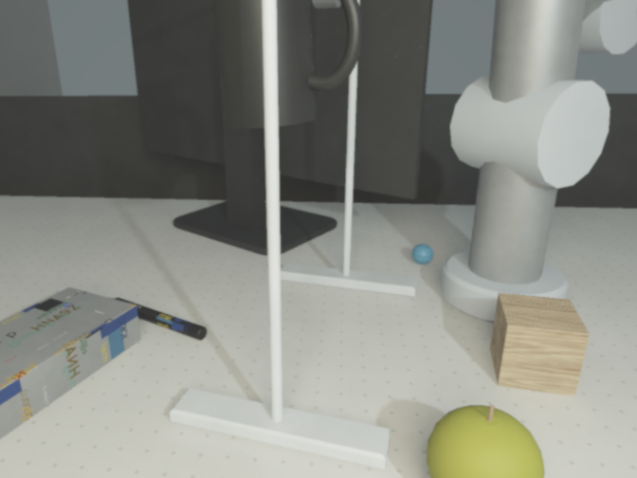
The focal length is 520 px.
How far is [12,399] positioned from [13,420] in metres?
0.017

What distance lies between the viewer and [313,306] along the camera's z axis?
562 millimetres

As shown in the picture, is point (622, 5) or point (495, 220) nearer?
point (495, 220)

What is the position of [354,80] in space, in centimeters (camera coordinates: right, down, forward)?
(3.7, -16.2, 53.2)

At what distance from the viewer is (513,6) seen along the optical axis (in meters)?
0.461

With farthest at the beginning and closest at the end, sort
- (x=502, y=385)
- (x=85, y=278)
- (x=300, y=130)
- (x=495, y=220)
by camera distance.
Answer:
(x=300, y=130) → (x=85, y=278) → (x=495, y=220) → (x=502, y=385)

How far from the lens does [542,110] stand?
1.503 ft

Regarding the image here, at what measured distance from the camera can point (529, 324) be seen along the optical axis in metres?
0.422

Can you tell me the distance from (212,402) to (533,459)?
220 millimetres

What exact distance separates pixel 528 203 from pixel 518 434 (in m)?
0.268

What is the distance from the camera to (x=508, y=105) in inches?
19.17

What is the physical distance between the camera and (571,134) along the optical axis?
0.478m

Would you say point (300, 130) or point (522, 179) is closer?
point (522, 179)

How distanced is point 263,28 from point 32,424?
13.01 inches

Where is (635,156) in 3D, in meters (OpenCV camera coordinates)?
(0.554, -0.146, 0.956)

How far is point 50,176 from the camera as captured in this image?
3.338 feet

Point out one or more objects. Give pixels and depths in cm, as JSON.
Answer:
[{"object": "cube", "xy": [537, 343], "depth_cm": 42.2}, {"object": "marker", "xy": [169, 321], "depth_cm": 50.2}, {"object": "ball", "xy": [422, 254], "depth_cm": 65.8}, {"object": "monitor", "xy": [304, 148], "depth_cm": 70.1}]

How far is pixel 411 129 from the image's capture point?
60.4 centimetres
